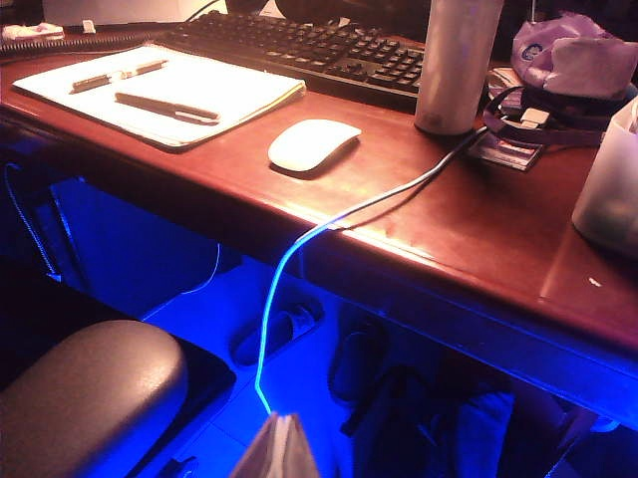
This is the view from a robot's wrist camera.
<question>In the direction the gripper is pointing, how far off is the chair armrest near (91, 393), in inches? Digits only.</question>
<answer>5.2</answer>
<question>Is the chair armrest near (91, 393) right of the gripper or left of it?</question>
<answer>left</answer>
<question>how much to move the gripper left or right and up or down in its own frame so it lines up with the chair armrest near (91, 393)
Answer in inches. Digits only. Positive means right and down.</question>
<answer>-5.4, 5.5</answer>
